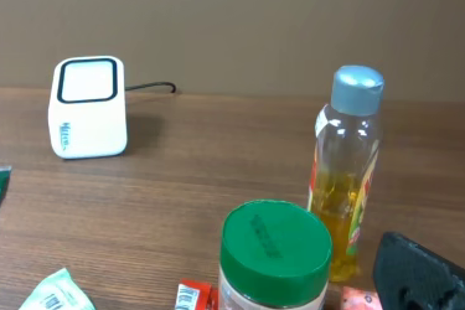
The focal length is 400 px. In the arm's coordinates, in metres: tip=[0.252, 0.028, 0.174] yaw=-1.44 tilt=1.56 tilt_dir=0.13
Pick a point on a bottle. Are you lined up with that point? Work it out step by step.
Bottle: pixel (346, 128)
Where the gripper would land if it went straight down: below the image
Offset right in the image ≈ 0.111 m
Offset up in the image ≈ 0.172 m
Image right, in the arm's axes = (cos(yaw), sin(yaw)) = (cos(-1.44), sin(-1.44)) = (0.130, -0.991)
Image up, in the arm's axes = (-sin(yaw), cos(yaw)) = (0.991, 0.130)
Move = offset right · image right + offset up · image up = 0.111 · (0.130, -0.991) + 0.172 · (0.991, 0.130) = (0.185, -0.088) m
Target = tip + move = (0.252, 0.028) + (0.185, -0.088) = (0.437, -0.060) m
Length of the move = √(0.185² + (-0.088)²) = 0.205 m
Lined up (within 0.02 m)? 0.205 ≥ 0.02, so no
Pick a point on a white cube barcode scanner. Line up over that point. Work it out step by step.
White cube barcode scanner: pixel (87, 112)
Where the gripper would land if it went straight down: below the image
Offset right in the image ≈ -0.110 m
Offset up in the image ≈ 0.332 m
Image right, in the arm's axes = (cos(yaw), sin(yaw)) = (cos(-1.44), sin(-1.44)) = (0.130, -0.991)
Image up, in the arm's axes = (-sin(yaw), cos(yaw)) = (0.991, 0.130)
Move = offset right · image right + offset up · image up = -0.110 · (0.130, -0.991) + 0.332 · (0.991, 0.130) = (0.315, 0.152) m
Target = tip + move = (0.252, 0.028) + (0.315, 0.152) = (0.567, 0.180) m
Length of the move = √(0.315² + 0.152²) = 0.350 m
Lined up to begin with (within 0.02 m)? 0.350 ≥ 0.02, so no
